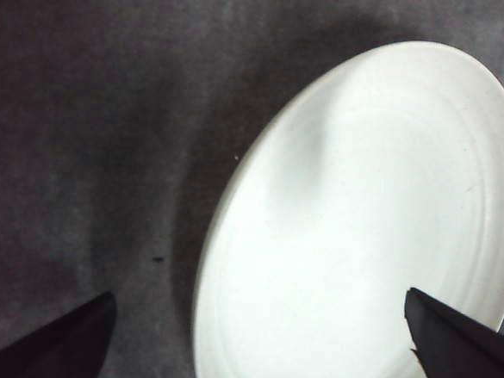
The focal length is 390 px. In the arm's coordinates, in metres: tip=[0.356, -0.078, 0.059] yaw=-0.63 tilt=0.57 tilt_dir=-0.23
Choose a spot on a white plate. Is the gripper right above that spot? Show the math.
White plate: pixel (359, 242)
Going straight down, the gripper lands at: (224, 274)
Offset right in the picture ≈ 0.073 m
Offset up in the picture ≈ 0.004 m
Picture right, in the arm's axes = (cos(yaw), sin(yaw)) = (cos(-0.63), sin(-0.63)) = (0.808, -0.589)
Picture up, in the arm's axes = (-sin(yaw), cos(yaw)) = (0.589, 0.808)
Move = offset right × picture right + offset up × picture up = 0.073 × (0.808, -0.589) + 0.004 × (0.589, 0.808) = (0.061, -0.040) m
New position = tip + move = (0.356, -0.078) + (0.061, -0.040) = (0.417, -0.118) m
Distance to move = √(0.061² + (-0.040)²) = 0.073 m
Lined up (within 0.02 m)? 0.073 ≥ 0.02, so no
